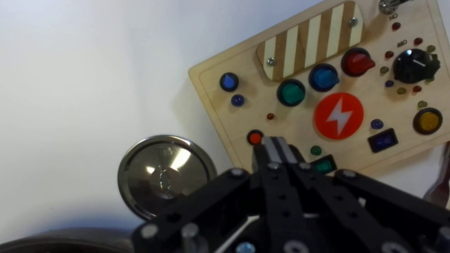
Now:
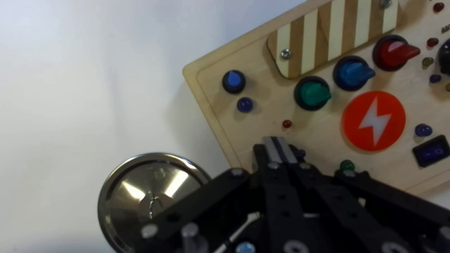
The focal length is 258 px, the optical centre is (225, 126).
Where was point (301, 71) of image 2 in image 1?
[282, 75]
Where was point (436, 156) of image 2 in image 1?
[385, 144]
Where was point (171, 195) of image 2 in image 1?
[176, 169]
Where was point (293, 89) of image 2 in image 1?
[276, 89]
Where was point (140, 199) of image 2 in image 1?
[151, 172]
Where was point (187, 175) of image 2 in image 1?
[189, 153]
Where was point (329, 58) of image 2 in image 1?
[305, 65]
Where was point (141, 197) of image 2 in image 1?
[152, 170]
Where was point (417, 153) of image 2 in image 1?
[371, 141]
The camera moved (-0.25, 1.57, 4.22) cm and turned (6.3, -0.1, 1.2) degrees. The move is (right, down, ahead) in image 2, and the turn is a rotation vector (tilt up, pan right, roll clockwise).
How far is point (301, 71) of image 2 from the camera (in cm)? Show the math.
Match in image 1: (282, 75)
Lens distortion: small
Without the rotation = (282, 75) rotated by (-6.3, 0.1, -1.2) degrees = (281, 103)
Shift in y = 103 − 71 = 32 px
Pixels from centre = 103 − 126 = -23 px
Depth = (focal length × move down − pixels from centre × move ahead) / shift = (258 × 1.57 − (-23) × 4.22) / 32 = (405.06 − (-97.06)) / 32 = 502.12 / 32 = 15.7 cm
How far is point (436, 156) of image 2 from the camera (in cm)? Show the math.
Match in image 1: (385, 144)
Lens distortion: small
Without the rotation = (385, 144) rotated by (-6.3, 0.1, -1.2) degrees = (388, 169)
Shift in x = 388 − 436 = -48 px
Pixels from centre = 388 − 225 = 163 px
Depth = (focal length × move right − pixels from centre × move ahead) / shift = (258 × (-0.25) − 163 × 4.22) / (-48) = (-64.5 − 687.86) / (-48) = -752.36 / (-48) = 15.7 cm
